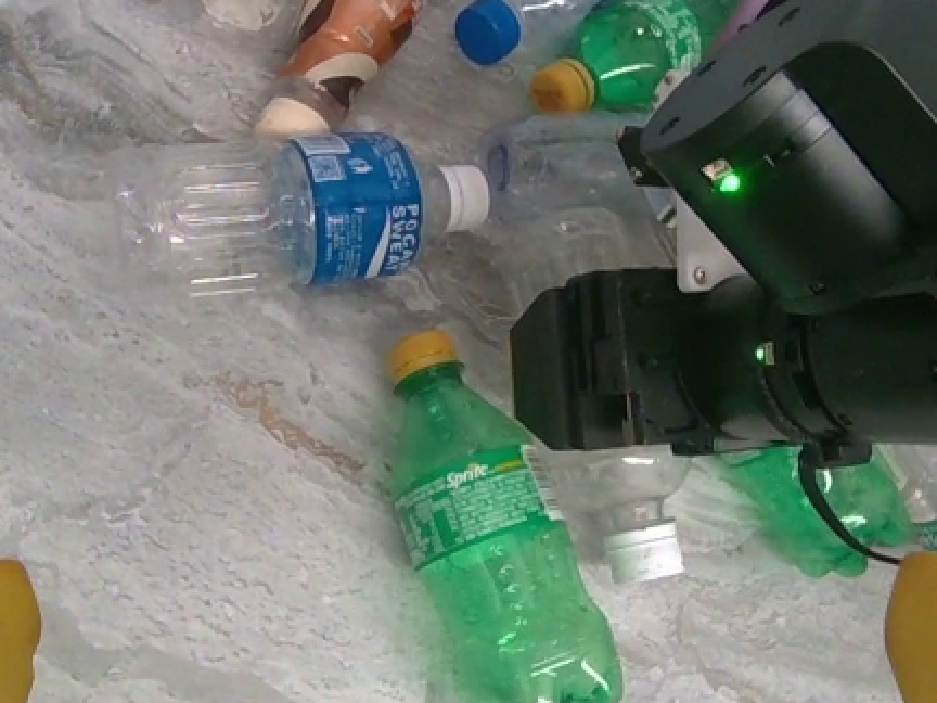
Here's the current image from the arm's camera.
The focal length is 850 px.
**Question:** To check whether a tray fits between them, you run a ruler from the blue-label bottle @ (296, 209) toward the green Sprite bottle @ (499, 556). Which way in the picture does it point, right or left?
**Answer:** right

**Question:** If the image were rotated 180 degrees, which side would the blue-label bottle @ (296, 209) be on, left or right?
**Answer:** right

